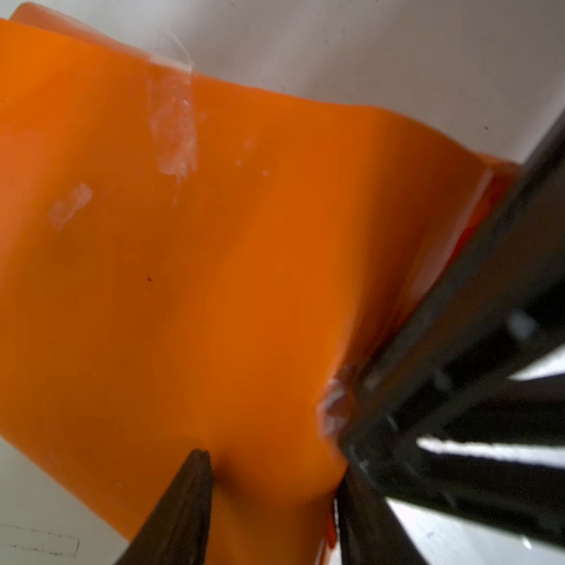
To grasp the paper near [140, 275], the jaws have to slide left.
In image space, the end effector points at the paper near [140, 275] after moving up.
